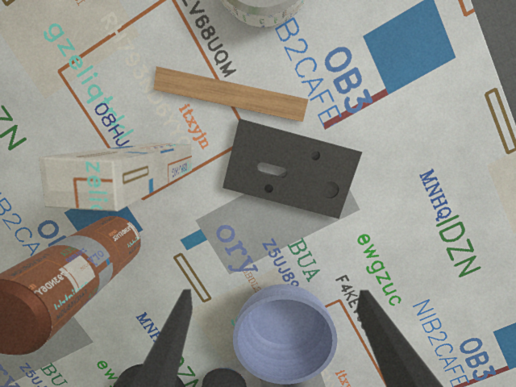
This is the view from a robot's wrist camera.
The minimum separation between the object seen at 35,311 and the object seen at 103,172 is 0.062 m.
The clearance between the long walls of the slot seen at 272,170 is 0.010 m.
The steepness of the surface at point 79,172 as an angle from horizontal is 0°.
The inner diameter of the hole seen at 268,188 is 0.009 m.
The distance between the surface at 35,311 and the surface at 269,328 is 0.217 m.
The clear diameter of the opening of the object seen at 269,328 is 0.091 m.
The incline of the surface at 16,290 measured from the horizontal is 44°.
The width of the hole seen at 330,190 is 0.017 m.
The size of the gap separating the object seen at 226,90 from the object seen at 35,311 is 0.132 m.
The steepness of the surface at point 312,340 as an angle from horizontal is 59°.
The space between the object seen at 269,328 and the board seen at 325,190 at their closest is 0.076 m.
